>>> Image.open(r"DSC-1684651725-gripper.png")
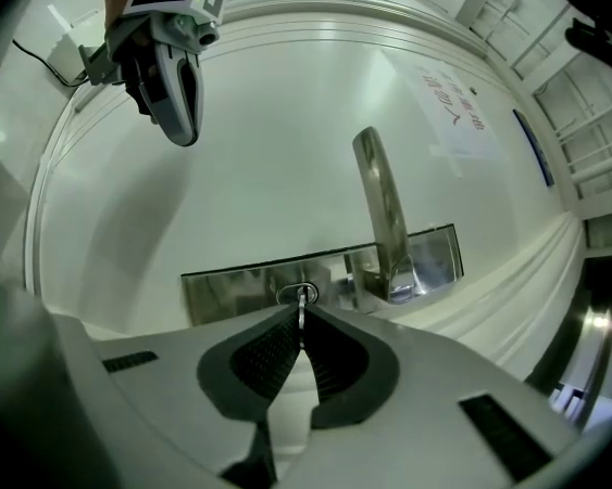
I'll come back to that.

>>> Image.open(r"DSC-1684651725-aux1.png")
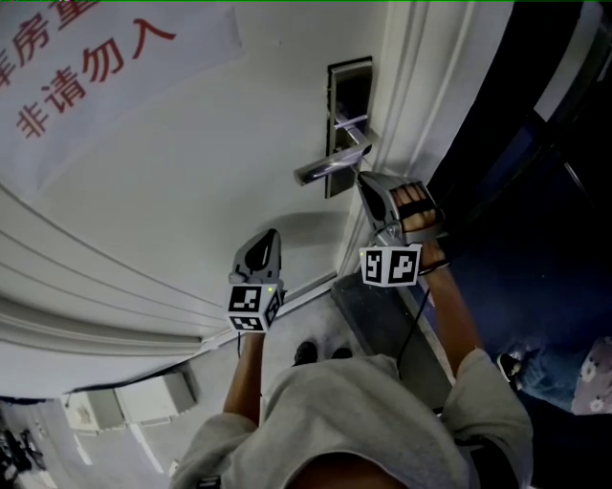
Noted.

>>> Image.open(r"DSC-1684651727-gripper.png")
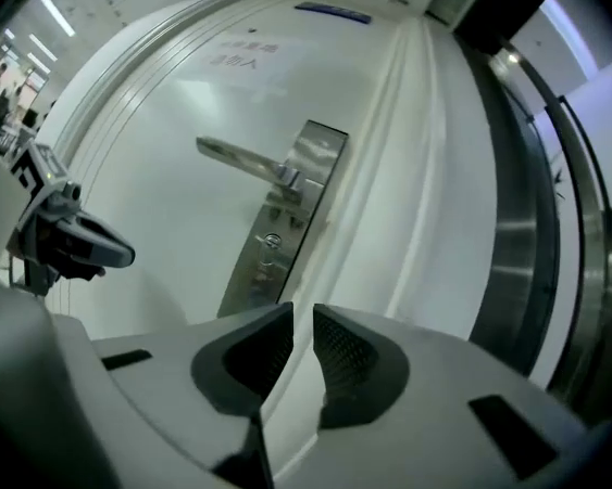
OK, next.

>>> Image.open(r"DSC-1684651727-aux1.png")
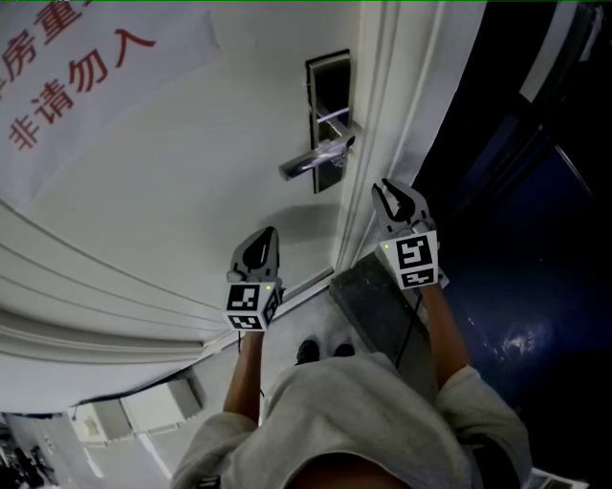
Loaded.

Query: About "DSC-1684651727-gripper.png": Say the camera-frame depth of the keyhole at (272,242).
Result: Close to 20.2 centimetres.
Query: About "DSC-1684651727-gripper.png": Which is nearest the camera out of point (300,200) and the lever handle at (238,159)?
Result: That would be the lever handle at (238,159).
